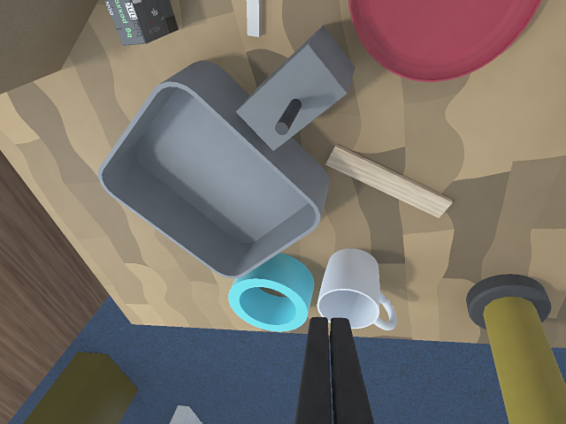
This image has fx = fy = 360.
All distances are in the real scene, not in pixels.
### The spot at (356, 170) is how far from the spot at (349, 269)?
4.6 in

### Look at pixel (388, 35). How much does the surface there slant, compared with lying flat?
1°

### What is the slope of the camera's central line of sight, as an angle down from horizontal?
50°

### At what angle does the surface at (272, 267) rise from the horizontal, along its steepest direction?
90°

